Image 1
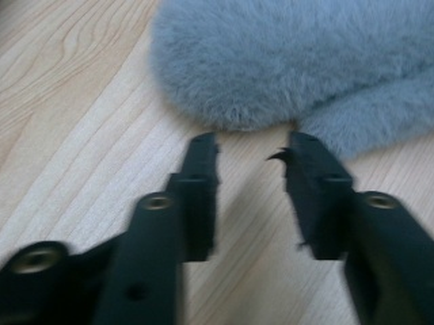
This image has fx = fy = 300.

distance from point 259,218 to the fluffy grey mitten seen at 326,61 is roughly 7.2 cm
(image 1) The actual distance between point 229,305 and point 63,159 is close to 9.6 cm.
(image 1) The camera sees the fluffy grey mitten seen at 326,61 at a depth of 12.1 cm.
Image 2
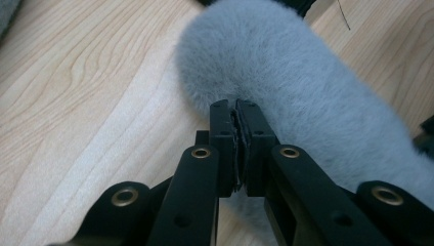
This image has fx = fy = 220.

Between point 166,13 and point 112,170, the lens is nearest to point 112,170.
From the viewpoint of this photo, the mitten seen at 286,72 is 12.1 cm away.
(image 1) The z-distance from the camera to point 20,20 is 17.1 cm.
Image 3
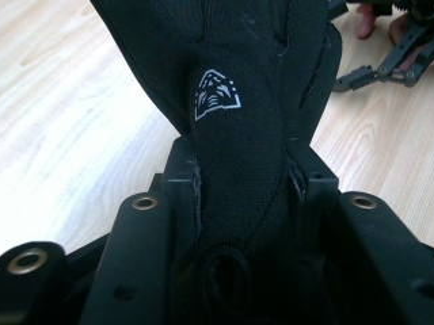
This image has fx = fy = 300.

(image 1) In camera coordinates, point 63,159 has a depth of 13.6 cm.
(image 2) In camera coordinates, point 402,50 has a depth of 15.4 cm.
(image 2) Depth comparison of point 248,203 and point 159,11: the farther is point 159,11.
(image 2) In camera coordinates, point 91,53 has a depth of 14.0 cm.
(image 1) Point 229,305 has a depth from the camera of 11.0 cm.
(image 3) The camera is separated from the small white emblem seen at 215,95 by 9.6 cm.
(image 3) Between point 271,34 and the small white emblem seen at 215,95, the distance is 3.2 cm.
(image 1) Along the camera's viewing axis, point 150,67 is 15.4 cm out.
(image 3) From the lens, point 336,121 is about 29.5 cm away.
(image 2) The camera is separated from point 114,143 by 12.2 cm.
